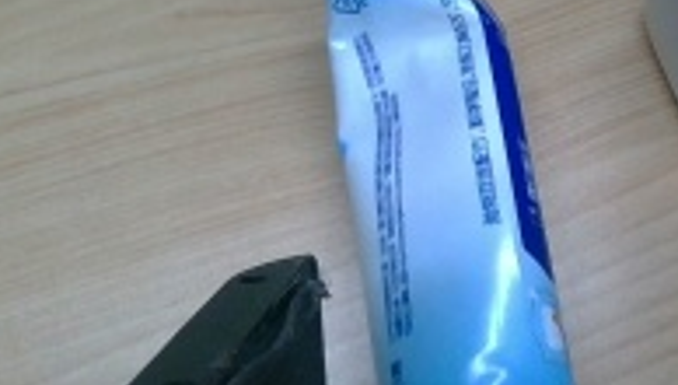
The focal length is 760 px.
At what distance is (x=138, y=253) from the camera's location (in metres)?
0.206

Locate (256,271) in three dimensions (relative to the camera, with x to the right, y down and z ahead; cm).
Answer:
(-1.0, 1.0, 10.0)

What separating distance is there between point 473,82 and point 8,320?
0.128 metres

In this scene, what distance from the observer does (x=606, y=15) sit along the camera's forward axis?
21.8 cm

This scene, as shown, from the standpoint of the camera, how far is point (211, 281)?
0.647ft

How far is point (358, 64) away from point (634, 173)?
76 mm

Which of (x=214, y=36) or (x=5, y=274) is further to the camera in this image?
(x=214, y=36)

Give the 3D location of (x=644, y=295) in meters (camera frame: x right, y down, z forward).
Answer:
(0.074, 0.025, 0.173)

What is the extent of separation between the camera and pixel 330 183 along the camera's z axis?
206mm

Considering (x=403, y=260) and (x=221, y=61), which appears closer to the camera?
(x=403, y=260)

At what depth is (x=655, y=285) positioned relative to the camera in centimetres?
17.4

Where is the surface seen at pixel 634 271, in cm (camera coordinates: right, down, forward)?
(7.3, 1.9, 17.7)

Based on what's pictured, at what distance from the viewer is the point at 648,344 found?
0.167m

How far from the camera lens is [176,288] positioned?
19.8 centimetres

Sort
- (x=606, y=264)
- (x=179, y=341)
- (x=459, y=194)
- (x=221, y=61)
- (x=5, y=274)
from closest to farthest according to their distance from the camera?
1. (x=179, y=341)
2. (x=459, y=194)
3. (x=606, y=264)
4. (x=5, y=274)
5. (x=221, y=61)

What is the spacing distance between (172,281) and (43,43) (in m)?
0.093

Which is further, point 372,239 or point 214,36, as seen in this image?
point 214,36

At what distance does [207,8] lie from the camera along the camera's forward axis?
24.5 centimetres

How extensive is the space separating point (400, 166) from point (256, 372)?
0.100 m

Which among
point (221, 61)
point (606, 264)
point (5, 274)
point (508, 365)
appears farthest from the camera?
point (221, 61)

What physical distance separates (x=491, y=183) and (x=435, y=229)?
1.5 cm

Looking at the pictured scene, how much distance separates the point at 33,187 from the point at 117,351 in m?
0.056

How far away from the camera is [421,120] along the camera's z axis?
177 millimetres
